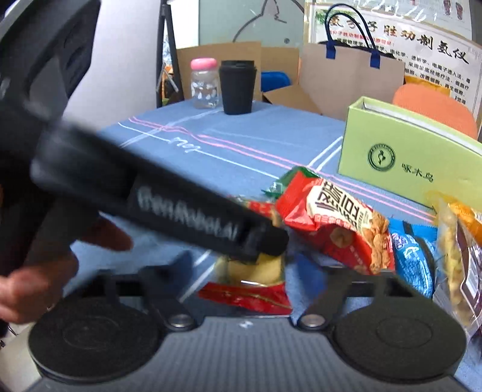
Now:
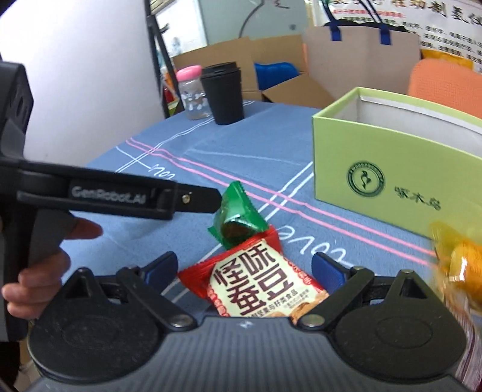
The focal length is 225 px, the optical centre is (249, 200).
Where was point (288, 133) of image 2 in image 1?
[298, 128]
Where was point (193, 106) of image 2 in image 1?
[202, 95]
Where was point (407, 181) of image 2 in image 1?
[412, 160]
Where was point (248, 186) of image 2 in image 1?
[280, 160]
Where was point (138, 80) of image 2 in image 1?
[140, 66]
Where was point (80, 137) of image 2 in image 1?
[74, 112]
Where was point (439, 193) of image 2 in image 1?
[432, 168]
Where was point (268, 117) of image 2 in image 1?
[275, 114]
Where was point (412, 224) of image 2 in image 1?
[412, 193]
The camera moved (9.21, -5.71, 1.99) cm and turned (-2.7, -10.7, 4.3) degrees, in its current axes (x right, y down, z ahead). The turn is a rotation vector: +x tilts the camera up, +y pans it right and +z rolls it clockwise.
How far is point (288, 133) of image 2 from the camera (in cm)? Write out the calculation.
In image 1: (298, 128)
Lens distortion: small
Without the rotation = (298, 128) rotated by (2.7, 10.7, -4.3) degrees = (339, 106)
Disparity in x = 339 - 288 = 51 px
Pixels from centre = 339 - 249 = 90 px
Depth = (focal length · move right - pixels from centre · move ahead) / disparity = (225 · 9.21 - 90 · 1.99) / 51 = (2072.25 - 179.1) / 51 = 1893.15 / 51 = 37.1 cm
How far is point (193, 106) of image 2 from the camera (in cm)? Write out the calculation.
In image 1: (202, 95)
Lens distortion: too large to triangulate
Depth ≈ 49.4 cm
